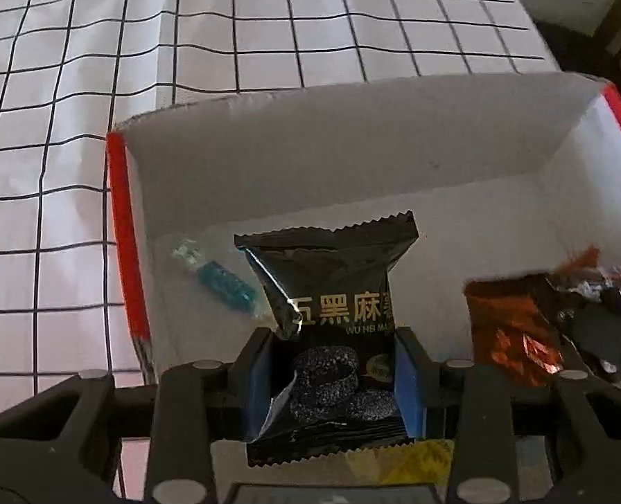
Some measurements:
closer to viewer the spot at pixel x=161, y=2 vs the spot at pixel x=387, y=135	spot at pixel x=387, y=135
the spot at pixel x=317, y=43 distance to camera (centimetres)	38
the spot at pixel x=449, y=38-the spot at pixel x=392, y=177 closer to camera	spot at pixel x=392, y=177
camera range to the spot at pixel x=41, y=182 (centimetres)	30
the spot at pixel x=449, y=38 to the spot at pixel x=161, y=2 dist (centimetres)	24
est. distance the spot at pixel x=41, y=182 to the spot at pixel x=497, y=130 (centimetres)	29
